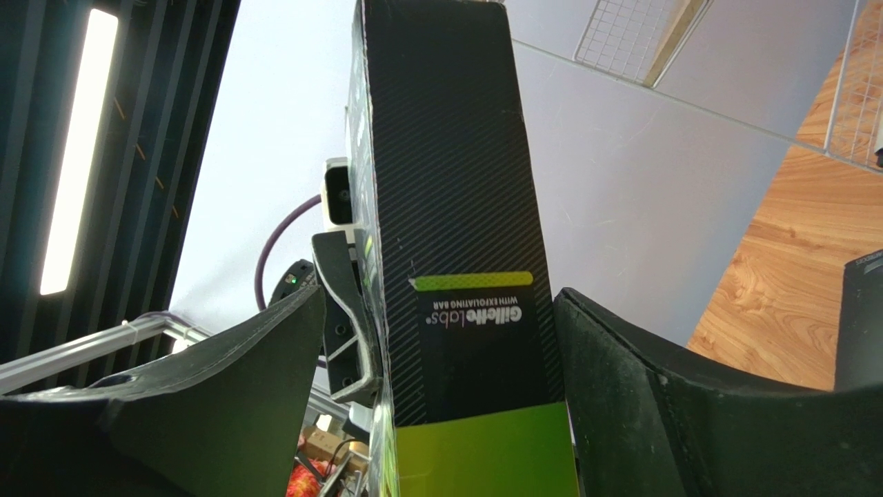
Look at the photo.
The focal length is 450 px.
The Gillette box seen at (470, 411) has a depth from the camera of 12 cm.
The TCP must translate sideways to align with the Gillette box seen at (470, 411), by 1 cm to the right.
